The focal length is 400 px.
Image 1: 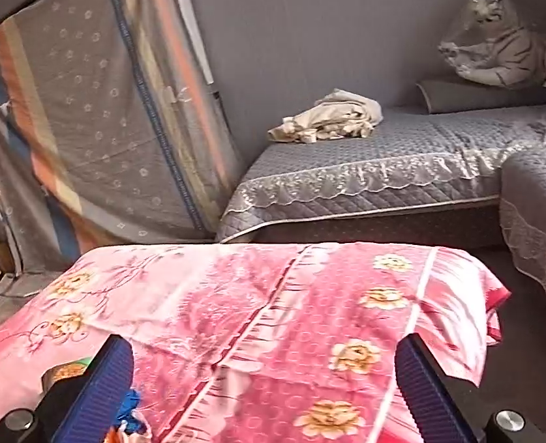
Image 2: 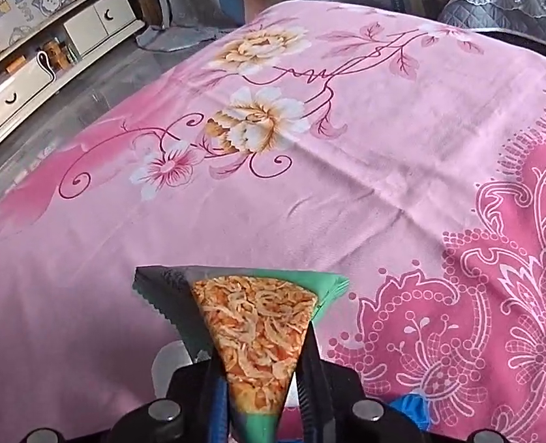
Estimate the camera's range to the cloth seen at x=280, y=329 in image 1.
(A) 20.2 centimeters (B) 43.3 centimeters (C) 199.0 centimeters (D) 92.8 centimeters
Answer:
B
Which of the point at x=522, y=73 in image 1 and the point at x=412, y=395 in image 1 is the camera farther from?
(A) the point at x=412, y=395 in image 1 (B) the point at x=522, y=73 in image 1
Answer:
B
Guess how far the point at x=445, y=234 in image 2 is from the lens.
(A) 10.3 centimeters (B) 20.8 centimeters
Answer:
B
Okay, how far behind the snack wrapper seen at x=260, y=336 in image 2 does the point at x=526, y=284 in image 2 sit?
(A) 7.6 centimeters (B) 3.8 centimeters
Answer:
A
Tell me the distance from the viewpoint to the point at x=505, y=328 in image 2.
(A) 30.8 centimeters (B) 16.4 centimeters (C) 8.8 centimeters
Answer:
B
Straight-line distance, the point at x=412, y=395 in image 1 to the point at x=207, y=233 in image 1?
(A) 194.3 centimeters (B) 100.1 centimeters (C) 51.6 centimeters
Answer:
A
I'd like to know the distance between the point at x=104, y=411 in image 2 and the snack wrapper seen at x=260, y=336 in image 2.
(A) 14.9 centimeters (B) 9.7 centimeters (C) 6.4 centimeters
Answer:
A
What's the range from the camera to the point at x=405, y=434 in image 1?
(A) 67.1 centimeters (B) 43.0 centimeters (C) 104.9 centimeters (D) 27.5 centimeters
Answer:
D
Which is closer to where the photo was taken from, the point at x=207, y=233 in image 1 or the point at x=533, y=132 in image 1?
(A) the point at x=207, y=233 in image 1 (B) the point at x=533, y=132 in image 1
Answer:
B
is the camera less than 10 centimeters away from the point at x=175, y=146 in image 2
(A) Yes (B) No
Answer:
B
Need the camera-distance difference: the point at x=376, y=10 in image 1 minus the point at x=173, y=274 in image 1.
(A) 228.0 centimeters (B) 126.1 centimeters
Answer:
B
